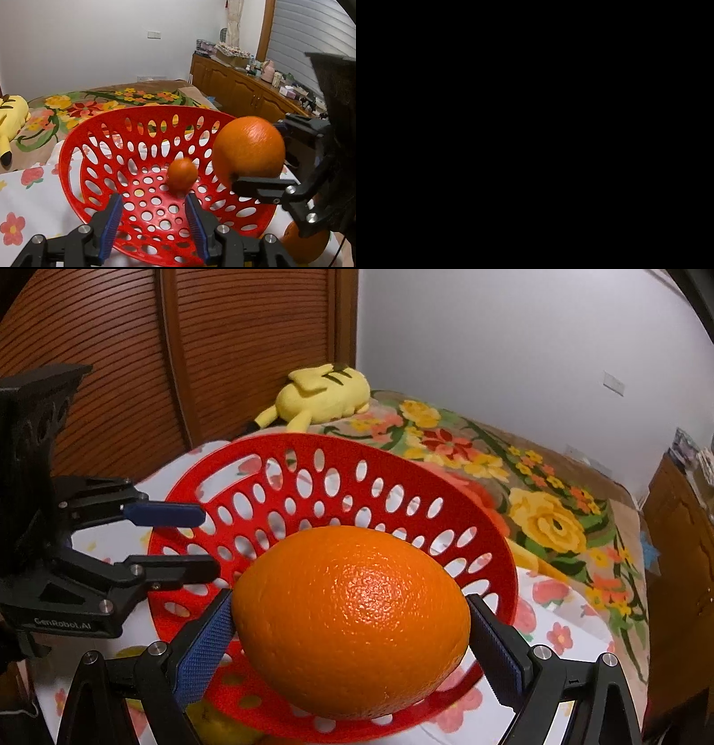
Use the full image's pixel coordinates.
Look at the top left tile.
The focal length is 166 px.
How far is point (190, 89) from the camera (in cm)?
131.4
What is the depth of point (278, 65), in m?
1.226
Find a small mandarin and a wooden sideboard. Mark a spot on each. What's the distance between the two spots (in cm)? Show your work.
Small mandarin: at (182, 174), depth ≈ 22.3 cm
Wooden sideboard: at (244, 89), depth ≈ 132.1 cm
Difference across the image ≈ 105.3 cm
Depth difference = 132.1 − 22.3 = 109.8 cm
Total distance = √(difference across the image² + depth difference²) = √(105.3² + 109.8²) = 152.1 cm
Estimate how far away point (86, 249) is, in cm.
6.4
